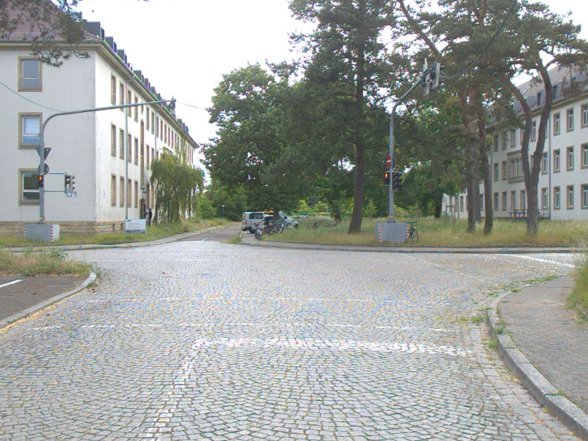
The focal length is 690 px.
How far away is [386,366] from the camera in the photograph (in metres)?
7.08

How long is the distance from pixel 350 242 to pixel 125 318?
971 inches

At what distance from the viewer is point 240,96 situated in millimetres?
53392

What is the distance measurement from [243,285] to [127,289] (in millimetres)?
2423

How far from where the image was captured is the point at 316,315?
10.4m

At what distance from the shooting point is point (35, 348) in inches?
313

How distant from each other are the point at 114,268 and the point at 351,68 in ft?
72.4

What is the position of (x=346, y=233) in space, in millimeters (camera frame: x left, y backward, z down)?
(-2992, -39269, 724)

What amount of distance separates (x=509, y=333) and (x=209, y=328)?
3877mm

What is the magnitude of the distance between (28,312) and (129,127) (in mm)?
46037

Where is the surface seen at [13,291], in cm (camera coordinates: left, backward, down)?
(553, -1340, 132)

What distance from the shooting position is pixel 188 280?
15811 millimetres

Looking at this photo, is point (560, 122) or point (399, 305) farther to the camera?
point (560, 122)

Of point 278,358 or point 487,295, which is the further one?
point 487,295

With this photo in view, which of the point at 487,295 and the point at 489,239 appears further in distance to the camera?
the point at 489,239

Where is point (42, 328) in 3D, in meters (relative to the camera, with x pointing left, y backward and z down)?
(3.50, -9.49, 1.44)

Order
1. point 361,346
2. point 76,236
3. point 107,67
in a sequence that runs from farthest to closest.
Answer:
1. point 107,67
2. point 76,236
3. point 361,346

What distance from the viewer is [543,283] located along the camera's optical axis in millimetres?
15512

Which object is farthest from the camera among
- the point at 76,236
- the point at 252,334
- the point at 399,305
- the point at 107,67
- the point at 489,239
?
the point at 107,67

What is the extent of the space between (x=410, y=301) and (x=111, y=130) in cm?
3981

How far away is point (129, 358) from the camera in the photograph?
734 cm

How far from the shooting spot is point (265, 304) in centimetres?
1163

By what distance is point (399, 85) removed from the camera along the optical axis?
39.3m
